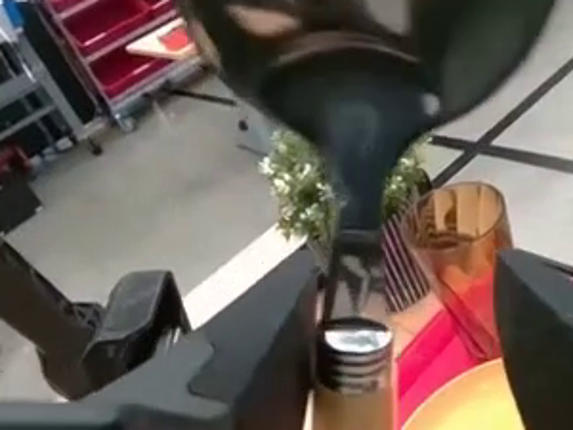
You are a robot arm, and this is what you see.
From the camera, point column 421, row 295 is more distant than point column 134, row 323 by 0.47 meters.
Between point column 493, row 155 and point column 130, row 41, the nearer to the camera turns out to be point column 493, row 155.
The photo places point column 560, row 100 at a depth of 2.42 meters.
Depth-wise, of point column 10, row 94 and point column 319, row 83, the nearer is point column 319, row 83.
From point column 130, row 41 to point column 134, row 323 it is 4.34 meters.
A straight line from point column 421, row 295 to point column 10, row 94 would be 3.88 meters long.
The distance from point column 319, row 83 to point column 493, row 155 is 2.37 meters.
